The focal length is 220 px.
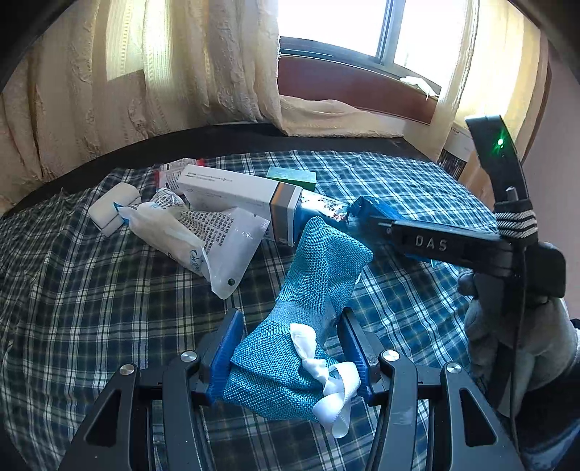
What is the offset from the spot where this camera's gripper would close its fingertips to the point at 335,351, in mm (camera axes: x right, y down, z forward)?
(31, 32, 13)

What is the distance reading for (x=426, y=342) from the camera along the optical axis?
0.492 feet

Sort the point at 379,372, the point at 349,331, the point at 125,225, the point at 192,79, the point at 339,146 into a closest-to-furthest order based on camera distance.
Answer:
the point at 379,372 → the point at 349,331 → the point at 125,225 → the point at 192,79 → the point at 339,146

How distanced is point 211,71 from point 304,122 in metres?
0.200

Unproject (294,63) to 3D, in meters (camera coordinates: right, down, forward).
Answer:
(0.006, -0.383, 0.324)

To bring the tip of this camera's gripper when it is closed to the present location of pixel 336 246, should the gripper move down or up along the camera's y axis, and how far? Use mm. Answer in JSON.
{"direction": "up", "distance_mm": 39}

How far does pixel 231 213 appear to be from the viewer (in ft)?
0.529

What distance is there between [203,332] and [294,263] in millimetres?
86

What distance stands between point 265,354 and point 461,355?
7.01 inches

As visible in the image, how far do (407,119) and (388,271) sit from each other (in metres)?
0.601

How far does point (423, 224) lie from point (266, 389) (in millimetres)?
125

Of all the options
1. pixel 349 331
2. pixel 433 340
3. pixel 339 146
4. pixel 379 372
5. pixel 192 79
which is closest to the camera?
pixel 379 372

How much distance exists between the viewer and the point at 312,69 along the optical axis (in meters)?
0.343

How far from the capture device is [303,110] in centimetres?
35.4

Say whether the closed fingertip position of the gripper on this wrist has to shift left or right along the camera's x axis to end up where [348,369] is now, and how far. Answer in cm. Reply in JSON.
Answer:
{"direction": "right", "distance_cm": 2.2}

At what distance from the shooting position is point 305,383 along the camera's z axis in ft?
0.244

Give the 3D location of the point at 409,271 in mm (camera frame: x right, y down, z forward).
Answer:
(116, 16, 198)

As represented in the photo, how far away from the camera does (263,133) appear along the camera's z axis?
368 mm

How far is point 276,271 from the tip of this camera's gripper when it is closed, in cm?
5.8

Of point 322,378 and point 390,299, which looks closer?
point 322,378

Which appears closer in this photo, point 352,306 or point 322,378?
point 322,378

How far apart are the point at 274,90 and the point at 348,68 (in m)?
0.223

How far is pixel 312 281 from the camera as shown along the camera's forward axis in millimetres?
103

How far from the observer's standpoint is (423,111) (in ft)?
1.636

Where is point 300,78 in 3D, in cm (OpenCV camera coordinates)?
(1.9, -36.4, 35.3)

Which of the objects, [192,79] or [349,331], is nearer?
[349,331]

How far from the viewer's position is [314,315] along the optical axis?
0.098m
